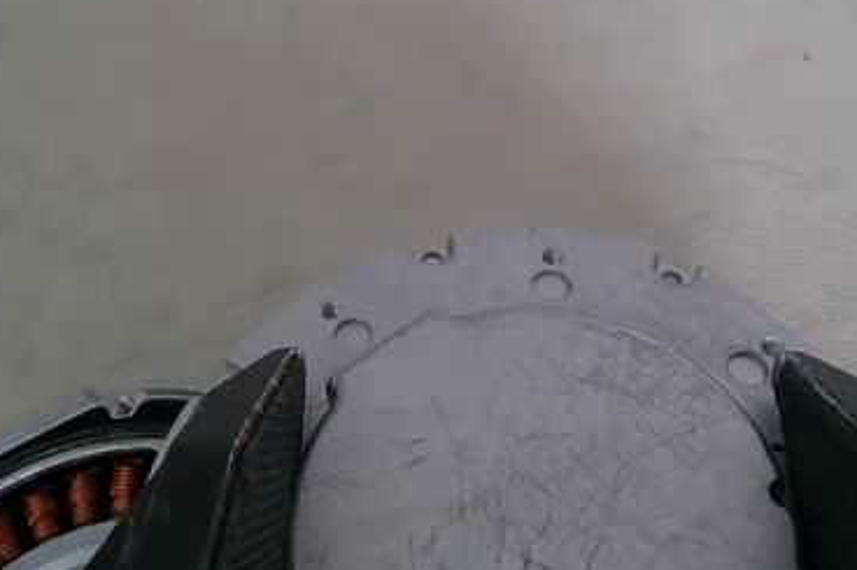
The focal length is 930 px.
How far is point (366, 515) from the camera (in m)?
0.095
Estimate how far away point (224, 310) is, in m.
0.144
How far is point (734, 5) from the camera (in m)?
0.175
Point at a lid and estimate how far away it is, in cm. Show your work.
Position in the image: (534, 494)
Edge pixels: (291, 560), (780, 489)
Span in pixels = √((780 − 291)² + (560 − 489)²) = 494 px
Real span ≈ 5.1 cm
Depth = focal length × real span ÷ span in pixels = 930 × 5.1 ÷ 494 = 9.6 cm
